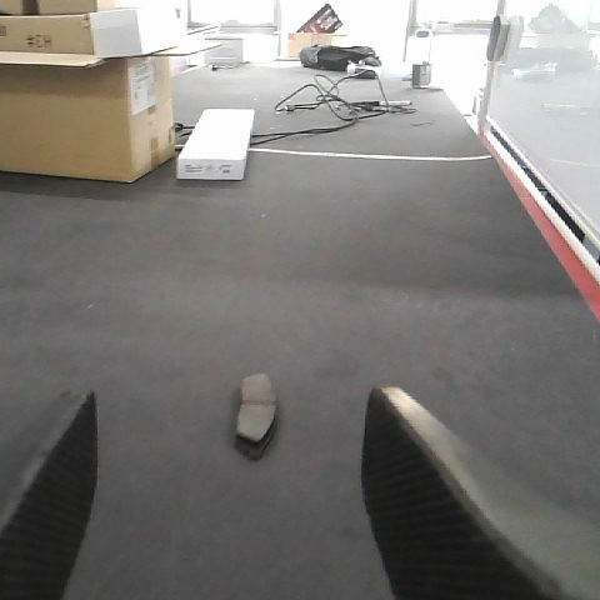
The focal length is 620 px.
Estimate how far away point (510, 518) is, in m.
0.075
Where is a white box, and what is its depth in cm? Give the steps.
Pixel: (218, 146)
Edges: (185, 144), (248, 144)
Size in the image = 248 - 185 = 63 px
Real size ≈ 14.0 cm
Depth = focal length · real size / size in the image = 620 · 14.0 / 63 = 137.8 cm
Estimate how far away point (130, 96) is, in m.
1.209
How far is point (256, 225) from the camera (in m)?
1.048
